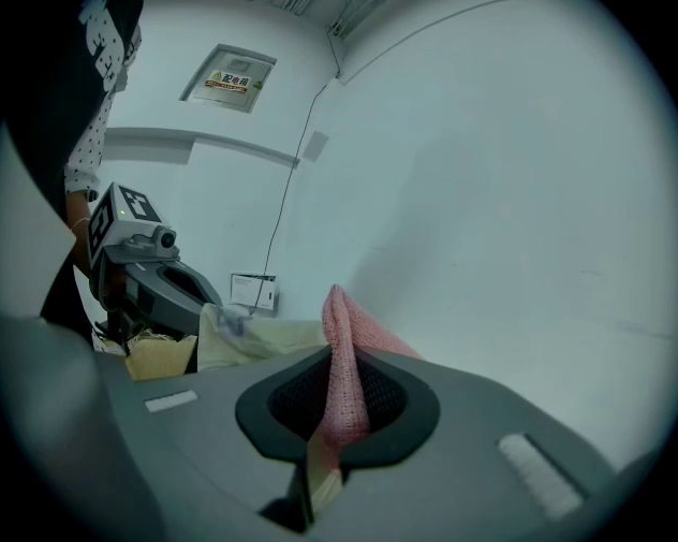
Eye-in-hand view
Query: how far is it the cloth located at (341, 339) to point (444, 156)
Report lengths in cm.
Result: about 49.7 centimeters
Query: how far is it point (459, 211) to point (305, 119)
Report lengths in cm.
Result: about 112.9 centimeters
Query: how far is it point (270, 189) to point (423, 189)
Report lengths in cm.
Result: about 89.9 centimeters
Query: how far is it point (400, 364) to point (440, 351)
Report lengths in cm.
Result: about 36.3 centimeters
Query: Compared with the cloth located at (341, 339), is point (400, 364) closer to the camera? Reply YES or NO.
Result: YES
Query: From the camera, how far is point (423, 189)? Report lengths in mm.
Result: about 384 millimeters
